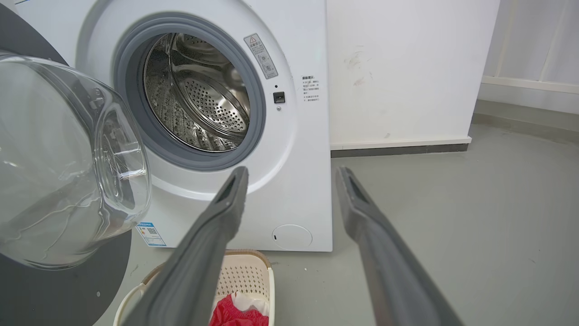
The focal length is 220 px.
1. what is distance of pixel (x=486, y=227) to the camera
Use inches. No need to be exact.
Approximately 27 inches
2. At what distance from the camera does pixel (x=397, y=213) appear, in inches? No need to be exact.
Approximately 31 inches
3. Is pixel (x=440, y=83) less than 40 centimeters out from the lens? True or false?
False
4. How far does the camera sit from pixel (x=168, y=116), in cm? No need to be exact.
Approximately 79 centimeters
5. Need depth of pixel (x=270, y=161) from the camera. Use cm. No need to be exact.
Approximately 54 centimeters
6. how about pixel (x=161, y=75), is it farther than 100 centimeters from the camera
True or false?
False
